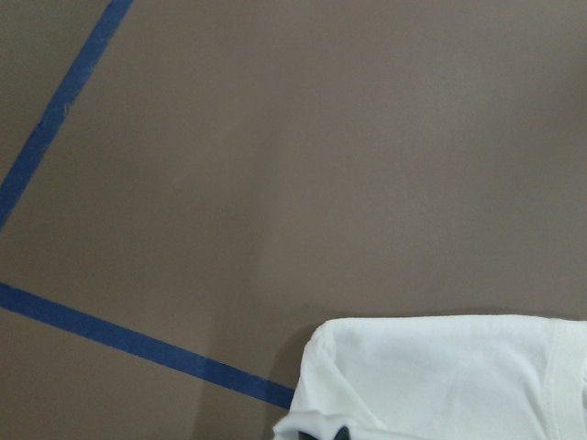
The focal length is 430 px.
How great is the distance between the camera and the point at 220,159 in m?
0.22

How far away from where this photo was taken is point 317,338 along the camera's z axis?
0.21 metres

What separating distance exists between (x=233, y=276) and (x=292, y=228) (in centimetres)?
3.9

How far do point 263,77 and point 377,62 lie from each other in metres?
0.07

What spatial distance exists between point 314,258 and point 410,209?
0.07 meters

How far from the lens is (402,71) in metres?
0.26

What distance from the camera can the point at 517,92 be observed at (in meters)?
0.28

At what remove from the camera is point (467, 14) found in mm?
279

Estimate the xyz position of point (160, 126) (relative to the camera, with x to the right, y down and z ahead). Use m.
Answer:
(-0.068, -0.049, 0.216)

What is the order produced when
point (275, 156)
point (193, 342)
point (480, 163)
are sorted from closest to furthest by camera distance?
1. point (193, 342)
2. point (275, 156)
3. point (480, 163)

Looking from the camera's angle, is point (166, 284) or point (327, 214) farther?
point (327, 214)

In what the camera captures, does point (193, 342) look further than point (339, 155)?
No

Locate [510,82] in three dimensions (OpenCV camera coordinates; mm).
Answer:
(142, -92, 279)

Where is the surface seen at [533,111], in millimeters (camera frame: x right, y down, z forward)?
(157, -73, 280)

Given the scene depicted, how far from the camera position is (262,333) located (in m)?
0.21

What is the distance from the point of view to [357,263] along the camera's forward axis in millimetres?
230

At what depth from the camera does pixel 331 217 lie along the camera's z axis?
23.1 cm

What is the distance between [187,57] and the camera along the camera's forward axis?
0.740 feet

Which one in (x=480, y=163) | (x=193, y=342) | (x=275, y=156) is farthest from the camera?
(x=480, y=163)

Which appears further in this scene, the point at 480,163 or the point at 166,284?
the point at 480,163

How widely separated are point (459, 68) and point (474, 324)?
0.519 feet

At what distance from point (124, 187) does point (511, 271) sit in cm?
22.2

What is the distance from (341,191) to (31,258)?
0.15 m
